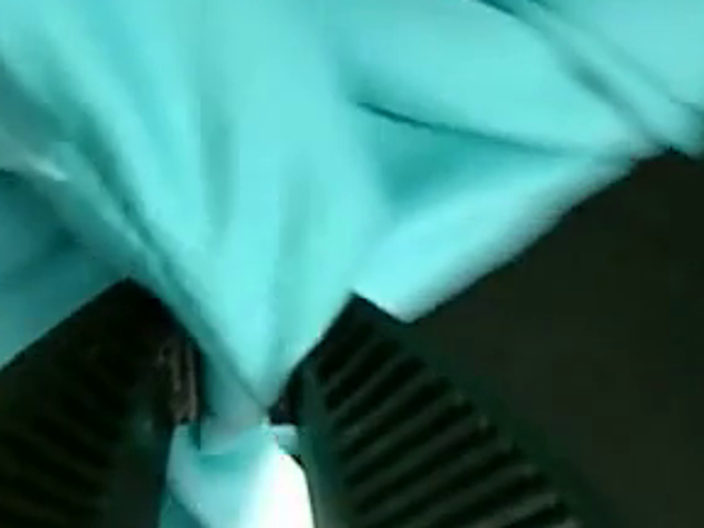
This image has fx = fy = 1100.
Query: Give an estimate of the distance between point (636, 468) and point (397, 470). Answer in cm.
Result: 14.0 centimeters
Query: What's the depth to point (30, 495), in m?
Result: 0.096 meters
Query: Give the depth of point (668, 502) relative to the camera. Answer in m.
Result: 0.229 meters
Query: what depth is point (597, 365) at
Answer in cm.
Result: 22.3 centimeters
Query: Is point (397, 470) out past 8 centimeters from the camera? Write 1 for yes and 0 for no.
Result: 1
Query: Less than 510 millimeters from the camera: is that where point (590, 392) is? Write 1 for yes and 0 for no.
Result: 1
